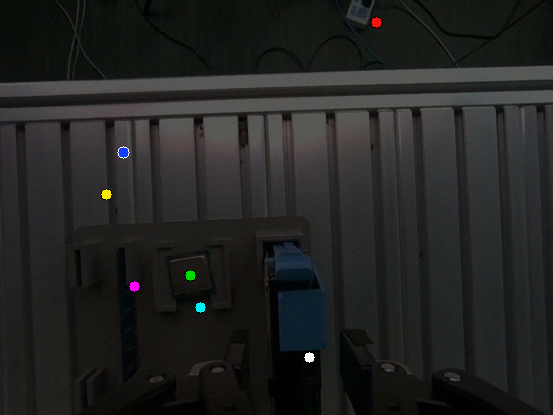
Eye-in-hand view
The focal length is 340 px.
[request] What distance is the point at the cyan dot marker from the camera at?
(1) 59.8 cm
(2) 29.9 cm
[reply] 2
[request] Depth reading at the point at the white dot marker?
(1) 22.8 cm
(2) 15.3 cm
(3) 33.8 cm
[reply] 2
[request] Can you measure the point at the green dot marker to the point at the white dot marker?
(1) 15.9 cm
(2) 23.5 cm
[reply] 1
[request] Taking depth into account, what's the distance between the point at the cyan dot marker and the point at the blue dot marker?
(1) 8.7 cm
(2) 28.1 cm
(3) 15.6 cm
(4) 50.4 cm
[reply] 3
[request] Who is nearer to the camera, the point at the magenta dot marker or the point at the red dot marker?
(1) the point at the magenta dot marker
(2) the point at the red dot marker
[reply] 1
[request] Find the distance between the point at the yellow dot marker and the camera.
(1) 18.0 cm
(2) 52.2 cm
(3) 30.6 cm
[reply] 3
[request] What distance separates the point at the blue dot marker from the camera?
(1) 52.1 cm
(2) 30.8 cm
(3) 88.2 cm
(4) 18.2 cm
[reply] 2
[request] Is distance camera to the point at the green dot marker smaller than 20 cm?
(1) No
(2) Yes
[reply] 1
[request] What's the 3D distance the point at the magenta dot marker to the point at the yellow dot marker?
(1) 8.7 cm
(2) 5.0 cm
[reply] 1
